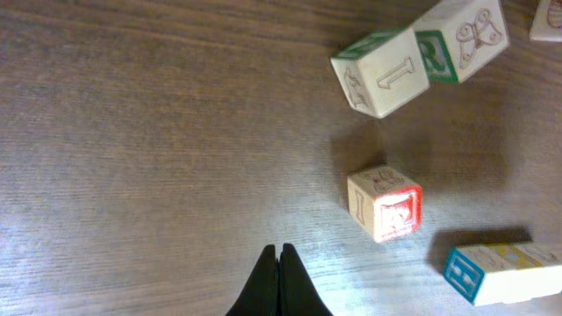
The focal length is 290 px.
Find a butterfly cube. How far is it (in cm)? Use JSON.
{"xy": [385, 194], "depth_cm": 15.2}
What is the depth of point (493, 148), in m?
0.202
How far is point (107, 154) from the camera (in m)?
0.138
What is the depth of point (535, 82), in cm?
19.1
